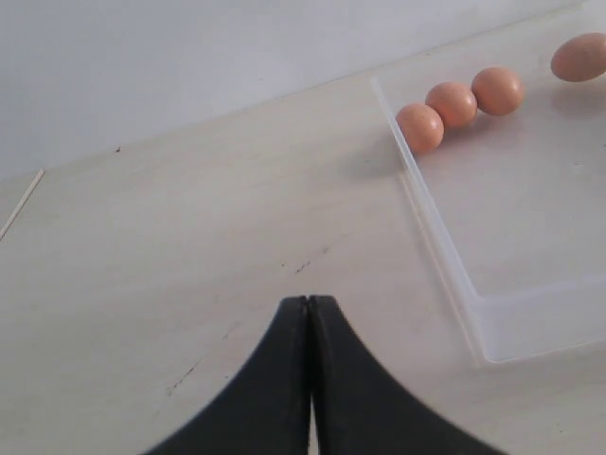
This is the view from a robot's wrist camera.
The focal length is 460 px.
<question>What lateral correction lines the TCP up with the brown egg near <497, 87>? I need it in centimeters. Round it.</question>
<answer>right 18 cm</answer>
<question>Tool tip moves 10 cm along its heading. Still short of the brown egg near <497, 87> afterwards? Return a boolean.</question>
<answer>true</answer>
